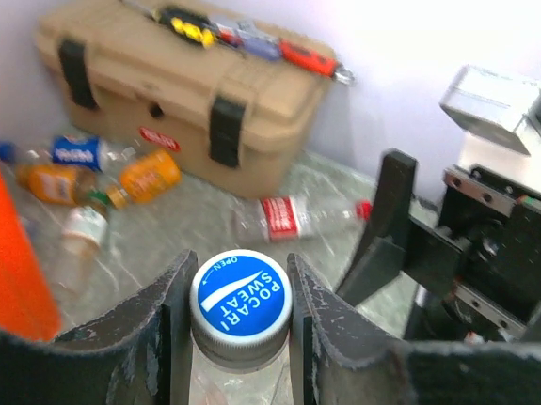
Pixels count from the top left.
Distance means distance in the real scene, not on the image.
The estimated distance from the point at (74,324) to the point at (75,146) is 294 millimetres.
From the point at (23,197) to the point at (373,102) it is 614 millimetres.
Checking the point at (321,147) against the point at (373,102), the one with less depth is the point at (373,102).
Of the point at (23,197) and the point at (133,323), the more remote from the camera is the point at (23,197).
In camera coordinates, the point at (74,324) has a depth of 526 millimetres.
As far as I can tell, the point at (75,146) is 661 millimetres from the camera.
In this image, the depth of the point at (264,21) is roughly 722 millimetres.
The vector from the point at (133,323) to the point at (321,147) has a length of 793 millimetres.
